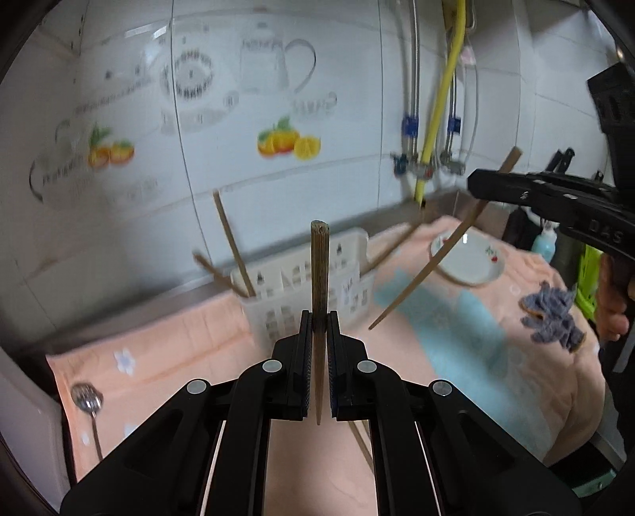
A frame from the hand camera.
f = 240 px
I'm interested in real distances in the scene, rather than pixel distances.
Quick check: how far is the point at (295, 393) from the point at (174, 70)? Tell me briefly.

Just about 0.327 m.

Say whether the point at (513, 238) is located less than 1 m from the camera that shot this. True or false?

True

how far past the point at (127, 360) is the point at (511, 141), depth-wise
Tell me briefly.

Something like 0.140 m.

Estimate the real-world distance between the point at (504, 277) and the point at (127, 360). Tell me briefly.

Looks like 0.746 m.

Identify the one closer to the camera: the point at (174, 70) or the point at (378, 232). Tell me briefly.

It's the point at (174, 70).

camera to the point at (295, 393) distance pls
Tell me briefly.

It's roughly 0.070 m from the lens.

